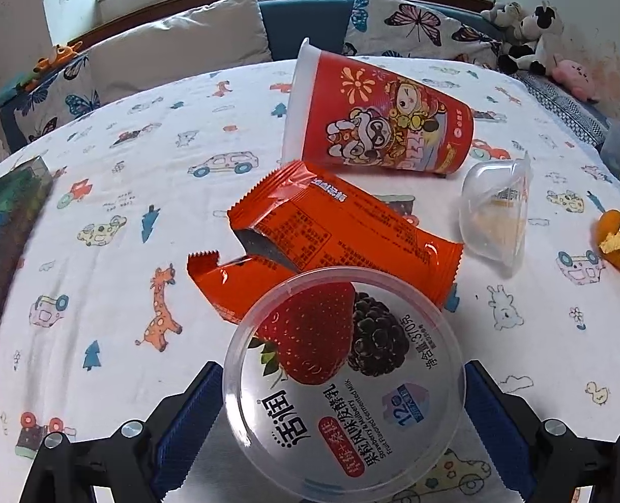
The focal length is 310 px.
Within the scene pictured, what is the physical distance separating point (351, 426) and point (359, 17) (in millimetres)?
1152

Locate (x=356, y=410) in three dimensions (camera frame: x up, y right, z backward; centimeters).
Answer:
(-5.2, 1.5, -9.3)

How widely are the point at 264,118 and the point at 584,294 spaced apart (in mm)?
291

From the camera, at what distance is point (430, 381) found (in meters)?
0.10

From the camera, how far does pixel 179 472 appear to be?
0.07 meters

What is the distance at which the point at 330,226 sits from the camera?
14.7 cm

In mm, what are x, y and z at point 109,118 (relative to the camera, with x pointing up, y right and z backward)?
(183, -271, -330)

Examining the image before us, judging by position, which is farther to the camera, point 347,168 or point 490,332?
point 347,168

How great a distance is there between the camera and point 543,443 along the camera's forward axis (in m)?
0.05

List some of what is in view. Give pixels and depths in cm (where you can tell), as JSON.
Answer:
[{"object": "clear plastic cup", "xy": [497, 213]}, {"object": "orange snack wrapper", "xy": [342, 233], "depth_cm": 14.5}, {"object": "orange peel", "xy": [619, 246]}, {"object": "tipped red paper cup", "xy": [382, 117], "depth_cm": 16.3}, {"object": "strawberry label", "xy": [344, 381], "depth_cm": 9.8}]

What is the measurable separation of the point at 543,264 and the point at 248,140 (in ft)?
0.78

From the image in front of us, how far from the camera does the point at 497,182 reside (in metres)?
0.13

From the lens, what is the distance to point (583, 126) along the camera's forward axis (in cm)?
65.5

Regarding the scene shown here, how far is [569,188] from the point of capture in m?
0.21

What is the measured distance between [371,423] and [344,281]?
5.2 cm

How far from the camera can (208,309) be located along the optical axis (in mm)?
151

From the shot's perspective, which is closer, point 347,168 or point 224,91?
point 347,168

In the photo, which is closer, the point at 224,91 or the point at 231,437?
the point at 231,437
